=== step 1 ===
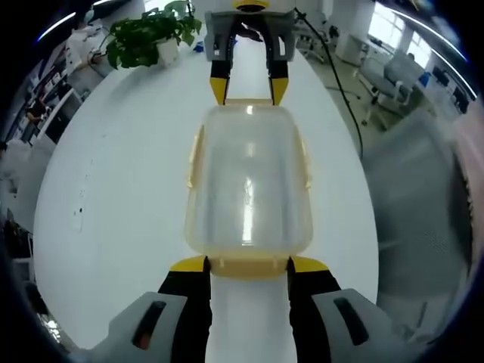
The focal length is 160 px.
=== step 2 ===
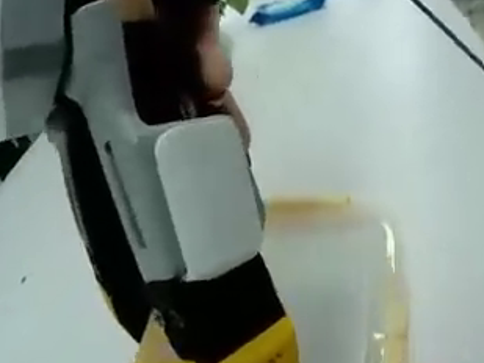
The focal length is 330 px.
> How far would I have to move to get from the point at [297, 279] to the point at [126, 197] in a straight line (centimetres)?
16.9 cm
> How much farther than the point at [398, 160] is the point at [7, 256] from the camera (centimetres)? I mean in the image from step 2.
21.0 cm
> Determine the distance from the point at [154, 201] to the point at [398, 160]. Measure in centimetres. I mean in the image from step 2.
23.9 cm
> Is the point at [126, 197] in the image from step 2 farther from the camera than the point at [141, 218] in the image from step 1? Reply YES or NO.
NO
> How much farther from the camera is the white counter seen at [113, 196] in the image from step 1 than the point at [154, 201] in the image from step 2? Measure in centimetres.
15.5 cm
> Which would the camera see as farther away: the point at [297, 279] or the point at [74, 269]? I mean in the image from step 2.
The point at [74, 269]
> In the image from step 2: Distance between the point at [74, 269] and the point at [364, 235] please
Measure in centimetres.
30.8 cm
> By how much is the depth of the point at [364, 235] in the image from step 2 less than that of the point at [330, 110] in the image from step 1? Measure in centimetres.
8.9 cm
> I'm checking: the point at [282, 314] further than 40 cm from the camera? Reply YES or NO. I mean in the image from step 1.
NO
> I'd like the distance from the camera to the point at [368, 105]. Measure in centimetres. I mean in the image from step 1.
151.7 cm
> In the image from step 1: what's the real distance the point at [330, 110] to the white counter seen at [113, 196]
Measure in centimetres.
48.6 cm
